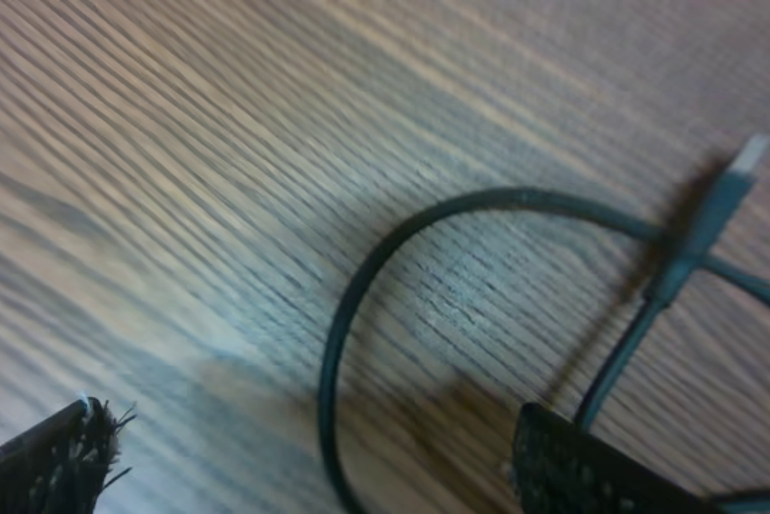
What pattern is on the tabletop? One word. Woodgrain
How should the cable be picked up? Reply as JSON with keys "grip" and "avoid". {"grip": "the dark plastic body of the connector", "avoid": "squeezing the metal tip or bending the cord sharply"}
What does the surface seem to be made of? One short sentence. It seems to be made of wood or a wood-look laminate.
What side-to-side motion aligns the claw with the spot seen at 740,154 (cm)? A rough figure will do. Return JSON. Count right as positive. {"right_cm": 12}
